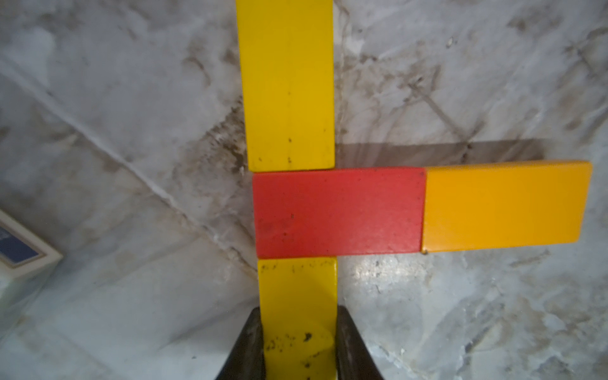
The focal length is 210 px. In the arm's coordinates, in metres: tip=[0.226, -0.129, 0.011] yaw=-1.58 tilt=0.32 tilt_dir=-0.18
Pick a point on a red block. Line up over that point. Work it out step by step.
Red block: at (347, 211)
Going straight down, the gripper lands at: (300, 318)
Offset right in the image ≈ 0.017 m
Offset up in the image ≈ 0.048 m
Image right, in the arm's axes = (cos(yaw), sin(yaw)) = (cos(-1.58), sin(-1.58)) = (-0.009, -1.000)
Image up, in the arm's axes = (-sin(yaw), cos(yaw)) = (1.000, -0.009)
Move = offset right × image right + offset up × image up = 0.017 × (-0.009, -1.000) + 0.048 × (1.000, -0.009) = (0.048, -0.017) m
Goal = tip + move = (0.226, -0.129) + (0.048, -0.017) = (0.274, -0.146) m
Distance to move = √(0.048² + (-0.017)²) = 0.051 m
Lined up already (within 0.02 m)? 0.051 ≥ 0.02, so no
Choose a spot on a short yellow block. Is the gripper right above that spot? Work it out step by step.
Short yellow block: at (298, 282)
Going straight down, the gripper lands at: (300, 318)
Offset right in the image ≈ -0.001 m
Offset up in the image ≈ 0.022 m
Image right, in the arm's axes = (cos(yaw), sin(yaw)) = (cos(-1.58), sin(-1.58)) = (-0.009, -1.000)
Image up, in the arm's axes = (-sin(yaw), cos(yaw)) = (1.000, -0.009)
Move = offset right × image right + offset up × image up = -0.001 × (-0.009, -1.000) + 0.022 × (1.000, -0.009) = (0.022, 0.001) m
Goal = tip + move = (0.226, -0.129) + (0.022, 0.001) = (0.248, -0.128) m
Distance to move = √(0.022² + 0.001²) = 0.022 m
Lined up (within 0.02 m)? 0.022 ≥ 0.02, so no
